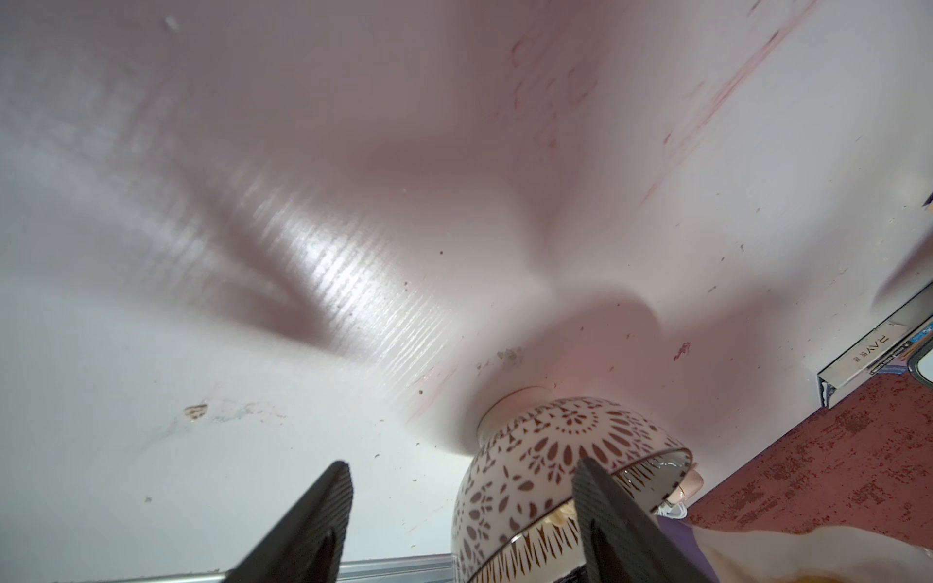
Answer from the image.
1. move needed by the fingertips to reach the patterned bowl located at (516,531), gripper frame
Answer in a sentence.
You'd move 1.7 cm right, 2.6 cm down and 0.1 cm back.
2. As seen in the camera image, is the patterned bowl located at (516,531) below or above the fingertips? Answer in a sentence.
In the camera image, the patterned bowl located at (516,531) is below the fingertips.
